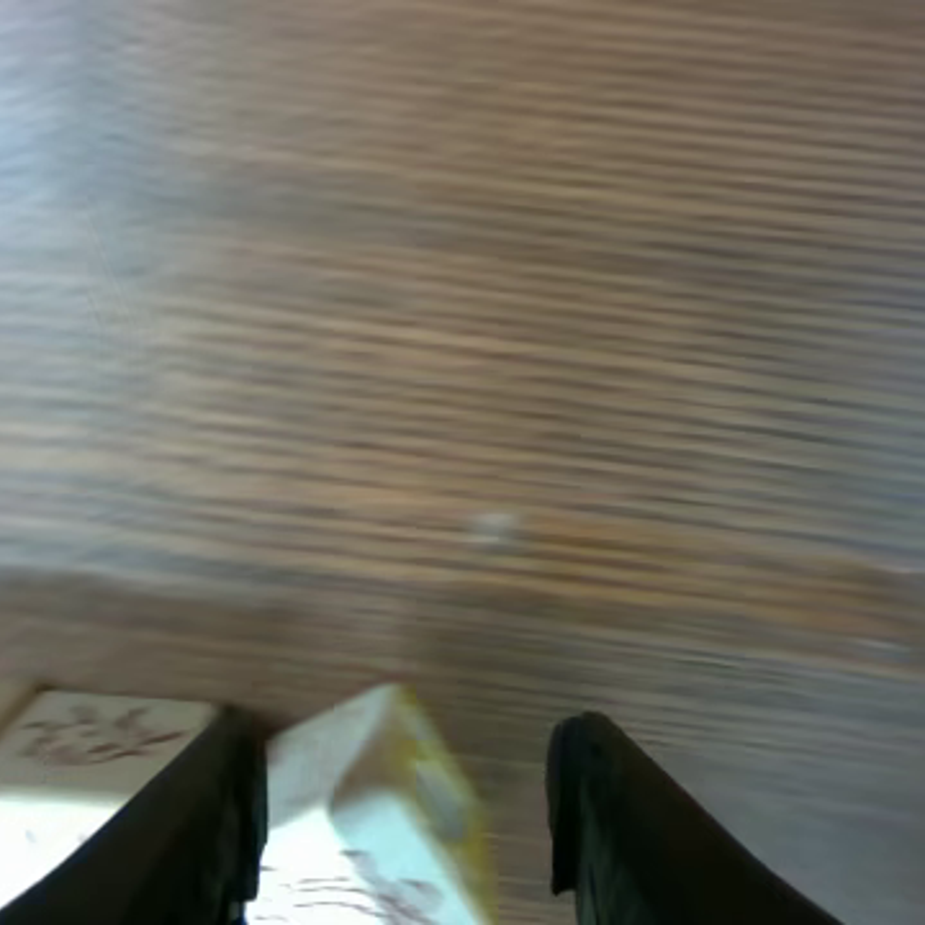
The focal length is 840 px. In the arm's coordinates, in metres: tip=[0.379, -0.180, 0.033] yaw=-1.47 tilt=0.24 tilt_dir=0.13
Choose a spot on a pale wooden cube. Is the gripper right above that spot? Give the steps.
Pale wooden cube: pixel (88, 743)
Spot straight below the gripper: (415, 617)
Gap right in the picture ≈ -0.049 m
Gap up in the picture ≈ -0.014 m
Picture right, in the arm's axes = (cos(yaw), sin(yaw)) = (cos(-1.47), sin(-1.47)) = (0.101, -0.995)
Picture up, in the arm's axes = (-sin(yaw), cos(yaw)) = (0.995, 0.101)
Move = gap right · picture right + gap up · picture up = -0.049 · (0.101, -0.995) + (-0.014) · (0.995, 0.101) = (-0.019, 0.047) m
Goal = tip + move = (0.379, -0.180) + (-0.019, 0.047) = (0.360, -0.133) m
Distance to move = √((-0.019)² + 0.047²) = 0.051 m
Lined up (within 0.02 m)? 0.051 ≥ 0.02, so no
